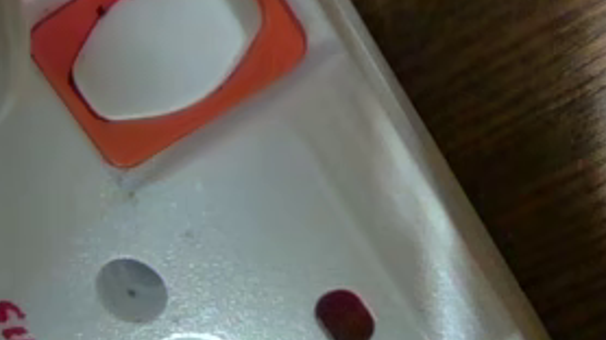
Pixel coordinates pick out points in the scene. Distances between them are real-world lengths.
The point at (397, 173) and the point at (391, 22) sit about 2.1 cm from each other.
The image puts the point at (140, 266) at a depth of 6.9 cm.
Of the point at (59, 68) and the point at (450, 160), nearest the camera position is the point at (59, 68).
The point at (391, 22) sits 8.0 cm from the camera.
